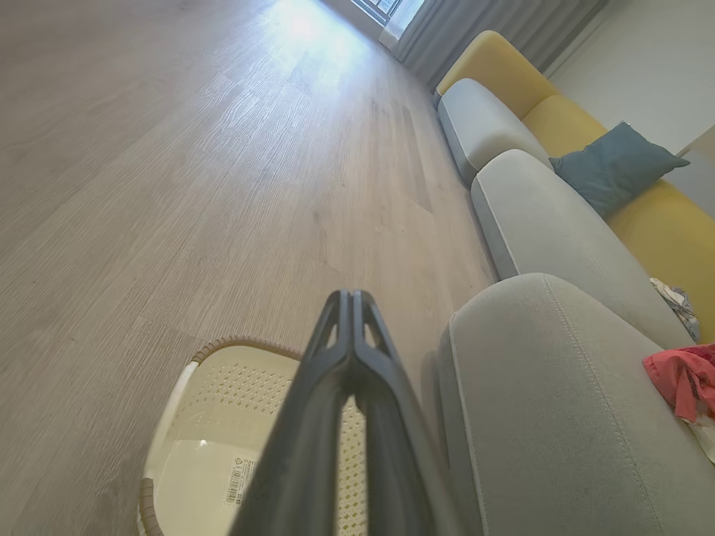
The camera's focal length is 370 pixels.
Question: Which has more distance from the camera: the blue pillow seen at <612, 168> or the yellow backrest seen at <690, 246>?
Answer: The blue pillow

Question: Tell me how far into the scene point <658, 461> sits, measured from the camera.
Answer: 0.43 m

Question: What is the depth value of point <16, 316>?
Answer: 0.45 m

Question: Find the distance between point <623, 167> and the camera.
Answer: 1.63 m

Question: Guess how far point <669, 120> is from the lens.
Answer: 2.04 m

